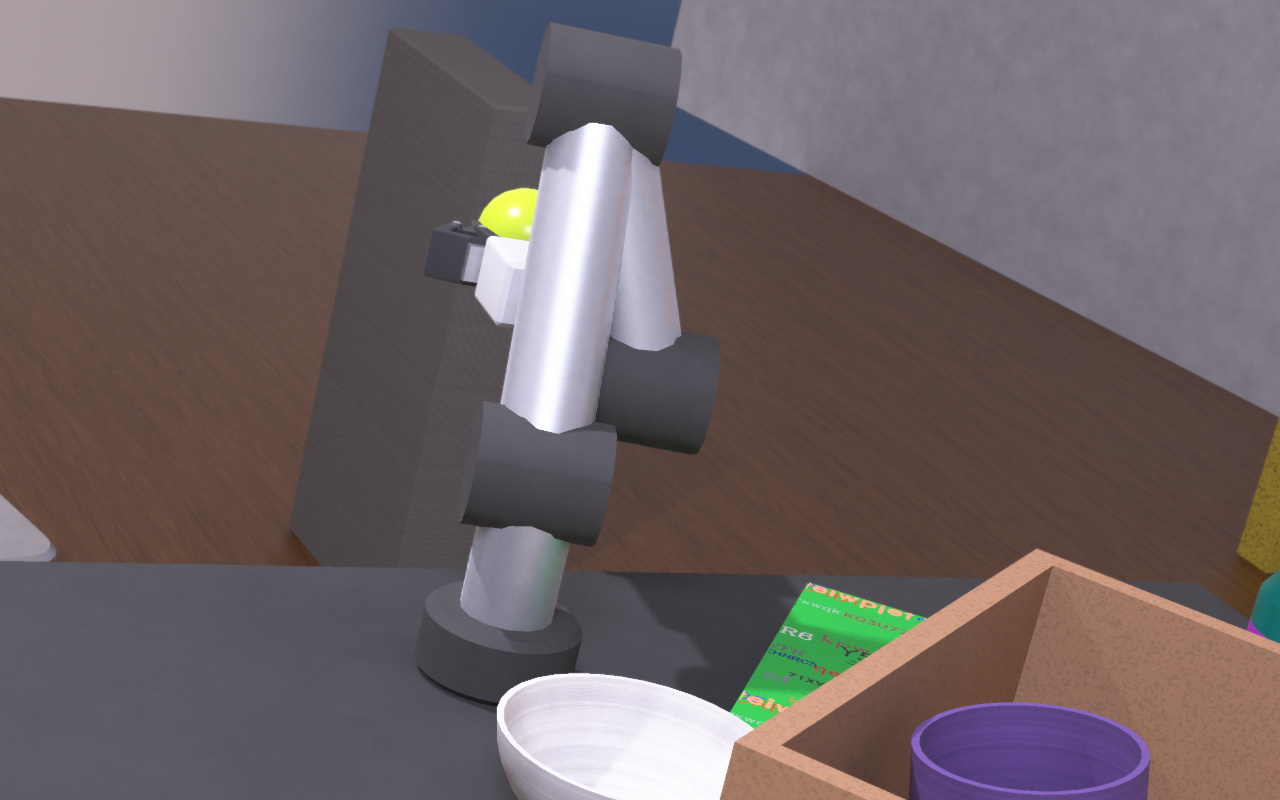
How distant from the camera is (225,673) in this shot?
4.535ft

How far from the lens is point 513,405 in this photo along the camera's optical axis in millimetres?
1402

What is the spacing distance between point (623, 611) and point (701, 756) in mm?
222

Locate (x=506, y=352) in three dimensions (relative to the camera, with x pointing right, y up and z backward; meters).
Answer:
(-0.160, 0.057, -3.530)

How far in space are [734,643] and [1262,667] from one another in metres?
0.385

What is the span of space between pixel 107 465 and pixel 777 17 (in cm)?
290.9

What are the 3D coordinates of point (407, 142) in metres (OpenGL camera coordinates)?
(-0.284, 0.314, -3.604)

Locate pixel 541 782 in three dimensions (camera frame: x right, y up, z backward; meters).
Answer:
(-0.042, -0.163, -1.254)

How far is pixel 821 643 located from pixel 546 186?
0.910 ft

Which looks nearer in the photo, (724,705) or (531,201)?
(724,705)

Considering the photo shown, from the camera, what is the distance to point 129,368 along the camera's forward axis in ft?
14.175

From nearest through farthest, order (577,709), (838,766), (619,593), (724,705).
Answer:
(838,766) → (577,709) → (724,705) → (619,593)

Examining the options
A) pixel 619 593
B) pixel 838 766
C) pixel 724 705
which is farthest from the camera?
pixel 619 593

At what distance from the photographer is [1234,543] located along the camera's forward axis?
4.706m

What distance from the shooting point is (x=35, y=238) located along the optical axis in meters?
4.798

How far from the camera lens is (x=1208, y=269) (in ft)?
18.312

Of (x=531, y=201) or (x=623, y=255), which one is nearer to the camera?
(x=623, y=255)

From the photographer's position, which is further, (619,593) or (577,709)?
(619,593)

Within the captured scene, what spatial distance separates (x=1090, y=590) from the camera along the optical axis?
126.2 centimetres

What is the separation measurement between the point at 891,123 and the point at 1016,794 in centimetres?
524.6

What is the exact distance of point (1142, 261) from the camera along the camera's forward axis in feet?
18.727

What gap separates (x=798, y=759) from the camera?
1.022 meters

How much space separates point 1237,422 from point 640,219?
160.82 inches
